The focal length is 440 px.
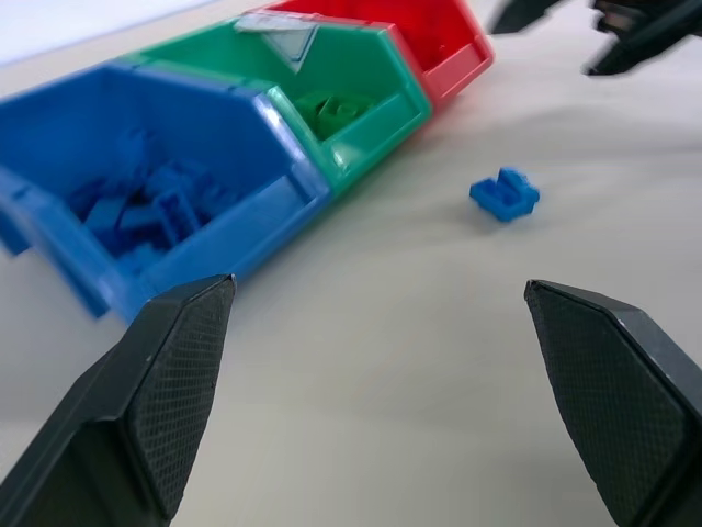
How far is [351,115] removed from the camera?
295mm

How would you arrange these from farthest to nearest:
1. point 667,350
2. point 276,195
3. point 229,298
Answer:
point 276,195
point 229,298
point 667,350

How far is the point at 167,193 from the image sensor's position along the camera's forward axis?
0.25m

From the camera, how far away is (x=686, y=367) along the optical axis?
6.3 centimetres

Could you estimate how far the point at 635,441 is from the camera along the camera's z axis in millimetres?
65

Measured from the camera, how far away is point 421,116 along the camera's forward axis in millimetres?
298

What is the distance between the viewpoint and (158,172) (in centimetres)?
28.1

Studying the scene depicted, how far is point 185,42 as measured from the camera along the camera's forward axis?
0.31 metres

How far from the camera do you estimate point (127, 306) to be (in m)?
0.17

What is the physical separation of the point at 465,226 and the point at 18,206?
0.23 m

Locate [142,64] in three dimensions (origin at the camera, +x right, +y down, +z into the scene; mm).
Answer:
(-129, -125, 266)

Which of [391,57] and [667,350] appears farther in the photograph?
[391,57]

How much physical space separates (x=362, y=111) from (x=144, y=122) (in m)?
0.15

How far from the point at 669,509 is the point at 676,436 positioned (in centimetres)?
1.1

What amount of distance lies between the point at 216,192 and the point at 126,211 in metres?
0.05

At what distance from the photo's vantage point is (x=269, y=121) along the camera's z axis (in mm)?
221

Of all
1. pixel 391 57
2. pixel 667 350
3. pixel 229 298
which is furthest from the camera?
pixel 391 57

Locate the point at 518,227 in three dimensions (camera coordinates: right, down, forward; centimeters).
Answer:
(10.2, -2.3, 26.4)

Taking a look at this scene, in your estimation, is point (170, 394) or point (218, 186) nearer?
point (170, 394)

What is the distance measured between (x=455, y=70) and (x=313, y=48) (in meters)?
0.11

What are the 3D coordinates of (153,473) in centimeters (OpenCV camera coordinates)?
(-2.8, 3.0, 6.1)

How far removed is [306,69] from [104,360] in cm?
32.7

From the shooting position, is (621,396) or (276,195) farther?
(276,195)
